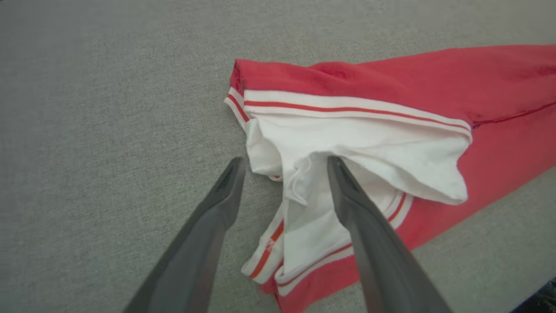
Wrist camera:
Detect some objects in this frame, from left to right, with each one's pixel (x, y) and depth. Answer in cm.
1. black plastic object: [181, 281], 5.4 cm
2. black plastic object: [392, 281], 5.6 cm
3. red and white shirt: [433, 139], 15.0 cm

